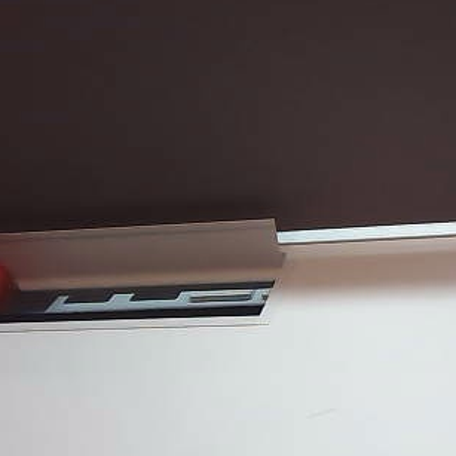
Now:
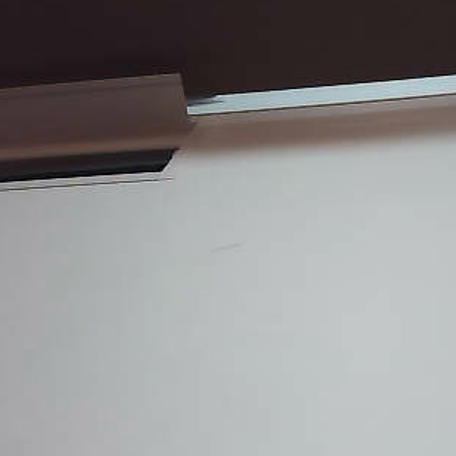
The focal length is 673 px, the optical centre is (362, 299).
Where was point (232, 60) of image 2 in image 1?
[321, 203]
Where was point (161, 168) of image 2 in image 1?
[259, 310]
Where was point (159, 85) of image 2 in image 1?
[256, 228]
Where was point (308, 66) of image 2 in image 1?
[387, 209]
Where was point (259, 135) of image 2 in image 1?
[343, 274]
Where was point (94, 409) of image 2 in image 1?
out of view
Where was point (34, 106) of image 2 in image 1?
[150, 242]
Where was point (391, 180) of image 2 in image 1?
out of view
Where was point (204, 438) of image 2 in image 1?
out of view
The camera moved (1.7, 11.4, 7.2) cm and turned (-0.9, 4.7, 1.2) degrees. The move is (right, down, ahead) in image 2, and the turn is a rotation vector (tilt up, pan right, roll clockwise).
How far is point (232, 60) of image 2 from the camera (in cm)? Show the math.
In image 1: (321, 203)
Lens distortion: small
Without the rotation = (321, 203) rotated by (0.9, -4.7, -1.2) degrees = (263, 193)
Disparity in y = 193 - 60 = 133 px
Pixels from centre = 193 - 299 = -106 px
Depth = (focal length * move down - pixels from centre * move ahead) / disparity = (673 * 11.4 - (-106) * 7.2) / 133 = (7672.2 - (-763.2)) / 133 = 8435.4 / 133 = 63.4 cm
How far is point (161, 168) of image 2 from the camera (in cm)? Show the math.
In image 1: (259, 310)
Lens distortion: small
Without the rotation = (259, 310) rotated by (0.9, -4.7, -1.2) degrees = (202, 302)
Disparity in y = 302 - 168 = 134 px
Pixels from centre = 302 - 299 = 3 px
Depth = (focal length * move down - pixels from centre * move ahead) / disparity = (673 * 11.4 - 3 * 7.2) / 134 = (7672.2 - 21.6) / 134 = 7650.6 / 134 = 57.1 cm
